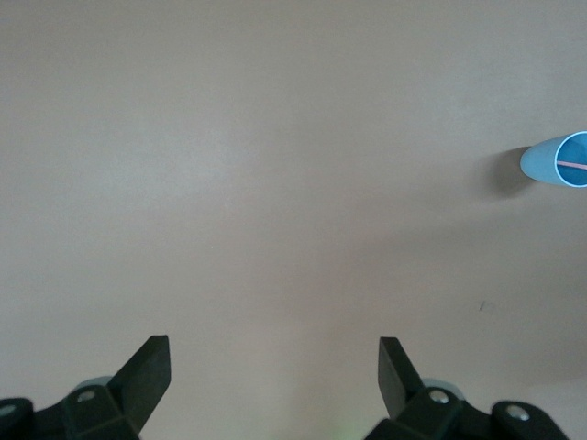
(1) depth from camera for pixel (x=426, y=243)
Answer in a sentence.
Solution: The distance from the camera to pixel (x=426, y=243) is 62.1 centimeters.
(2) What's the z-distance of pixel (x=292, y=83) from the camera? Answer in a sentence.
Solution: Pixel (x=292, y=83) lies at roughly 58.6 centimeters from the camera.
(3) What's the distance to pixel (x=36, y=340) from the camera position? Answer in a sentence.
Solution: Seen from the camera, pixel (x=36, y=340) lies at a depth of 66.9 centimeters.
(4) How long would a straight line from pixel (x=510, y=40) to pixel (x=510, y=137) be? Answer in a sentence.
Solution: In the real scene, pixel (x=510, y=40) and pixel (x=510, y=137) are separated by 15.3 centimeters, point to point.
